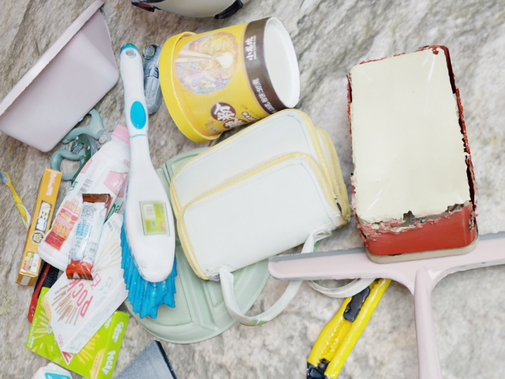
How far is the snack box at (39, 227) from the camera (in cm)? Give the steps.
Edge pixels: (53, 169), (25, 285)
True size across the view ≈ 16.6 cm
Apparent size = √((53 − 25)² + (285 − 169)²) = 119 px
Focal length ≈ 600 px
Distance from the camera = focal length × true size / apparent size = 600 × 16.6 / 119 = 83.7 cm
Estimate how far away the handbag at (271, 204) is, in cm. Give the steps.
Edge pixels: (188, 262), (342, 176)
True size across the view ≈ 16.6 cm
Apparent size = √((342 − 188)² + (262 − 176)²) = 176 px
Distance from the camera = focal length × true size / apparent size = 600 × 16.6 / 176 = 56.6 cm
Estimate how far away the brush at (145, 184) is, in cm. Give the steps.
Edge pixels: (136, 47), (140, 318)
True size across the view ≈ 29.5 cm
Apparent size = √((140 − 136)² + (318 − 47)²) = 271 px
Distance from the camera = focal length × true size / apparent size = 600 × 29.5 / 271 = 65.3 cm
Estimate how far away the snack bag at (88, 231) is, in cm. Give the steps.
Edge pixels: (98, 194), (78, 278)
True size across the view ≈ 10.2 cm
Apparent size = √((98 − 78)² + (278 − 194)²) = 86 px
Distance from the camera = focal length × true size / apparent size = 600 × 10.2 / 86 = 71.2 cm
